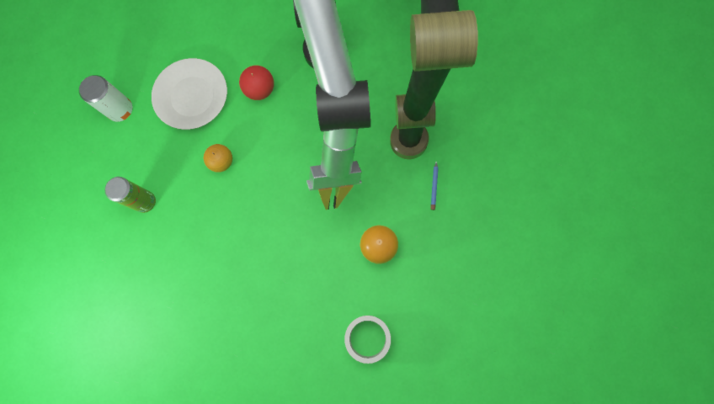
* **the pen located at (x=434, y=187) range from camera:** 113.1 cm
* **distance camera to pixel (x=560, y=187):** 113.2 cm
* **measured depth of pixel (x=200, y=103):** 120.4 cm
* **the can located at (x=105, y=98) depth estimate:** 109.8 cm
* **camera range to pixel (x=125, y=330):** 109.8 cm
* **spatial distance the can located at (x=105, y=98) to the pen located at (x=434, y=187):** 76.0 cm
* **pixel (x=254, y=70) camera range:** 114.2 cm
